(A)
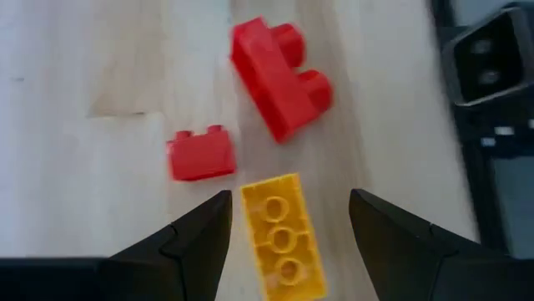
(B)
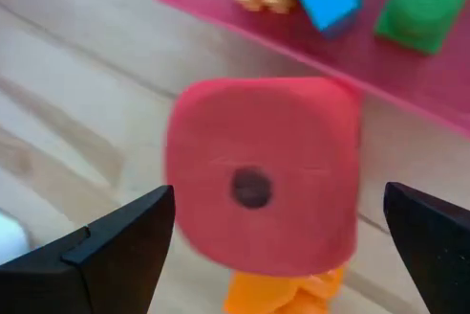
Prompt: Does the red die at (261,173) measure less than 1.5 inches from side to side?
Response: no

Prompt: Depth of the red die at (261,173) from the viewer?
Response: 4.7 inches

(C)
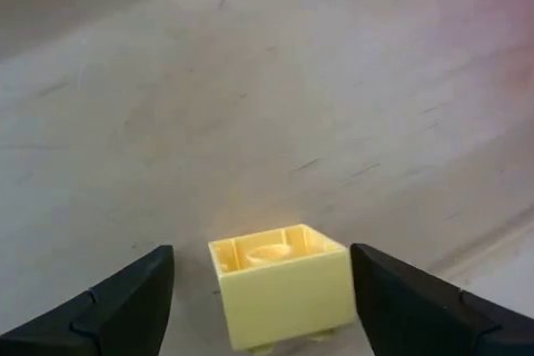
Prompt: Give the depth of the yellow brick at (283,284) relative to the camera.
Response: 3.3 inches

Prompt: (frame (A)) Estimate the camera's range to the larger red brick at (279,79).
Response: 5.5 inches

